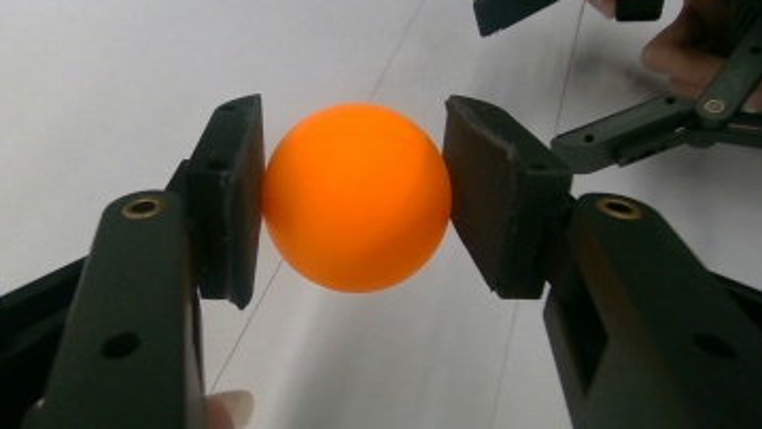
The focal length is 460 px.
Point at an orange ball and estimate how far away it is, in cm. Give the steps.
Pixel: (357, 194)
Opposite edges: (264, 198), (451, 198)
Size in the image = 451 − 264 = 187 px
True size ≈ 4.3 cm
Distance from the camera = focal length × true size / size in the image = 460 × 4.3 / 187 = 10.6 cm
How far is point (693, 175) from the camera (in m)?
0.229
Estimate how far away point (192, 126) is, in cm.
21.6
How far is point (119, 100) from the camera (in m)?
0.220
